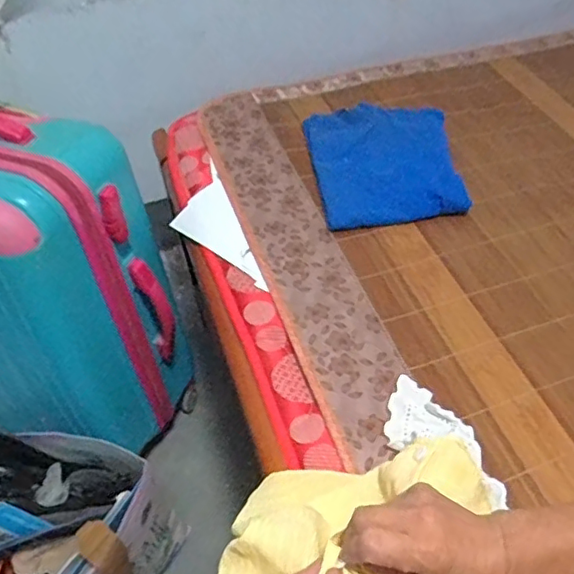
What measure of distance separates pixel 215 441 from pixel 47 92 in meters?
0.762

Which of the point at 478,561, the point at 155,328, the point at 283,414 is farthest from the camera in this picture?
the point at 155,328

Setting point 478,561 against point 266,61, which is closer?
point 478,561

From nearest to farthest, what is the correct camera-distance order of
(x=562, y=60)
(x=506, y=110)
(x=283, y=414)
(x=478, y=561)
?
1. (x=478, y=561)
2. (x=283, y=414)
3. (x=506, y=110)
4. (x=562, y=60)

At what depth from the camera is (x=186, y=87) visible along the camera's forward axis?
128.5 centimetres

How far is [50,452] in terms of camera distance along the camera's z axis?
0.849 metres

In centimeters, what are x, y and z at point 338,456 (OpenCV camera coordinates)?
(5.5, 18.0, 60.8)

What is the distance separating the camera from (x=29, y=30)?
1.103 m

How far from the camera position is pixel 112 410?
0.956 meters

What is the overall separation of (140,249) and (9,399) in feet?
1.116

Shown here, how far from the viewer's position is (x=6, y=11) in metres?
1.068

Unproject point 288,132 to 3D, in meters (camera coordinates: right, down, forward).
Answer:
(0.004, -0.267, 1.017)

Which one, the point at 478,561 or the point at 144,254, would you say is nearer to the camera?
the point at 478,561

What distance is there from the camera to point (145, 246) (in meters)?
0.900

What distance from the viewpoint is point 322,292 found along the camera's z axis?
2.484 feet

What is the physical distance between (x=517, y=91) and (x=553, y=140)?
0.603 ft

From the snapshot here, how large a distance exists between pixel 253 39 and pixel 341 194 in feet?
1.849

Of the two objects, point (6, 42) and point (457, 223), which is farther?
point (6, 42)

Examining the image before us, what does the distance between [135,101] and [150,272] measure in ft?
1.767

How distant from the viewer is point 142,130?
1324 mm

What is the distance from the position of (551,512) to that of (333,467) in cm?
25.4

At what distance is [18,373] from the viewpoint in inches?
35.06

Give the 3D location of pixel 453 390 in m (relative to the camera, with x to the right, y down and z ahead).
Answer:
(0.194, 0.120, 0.657)
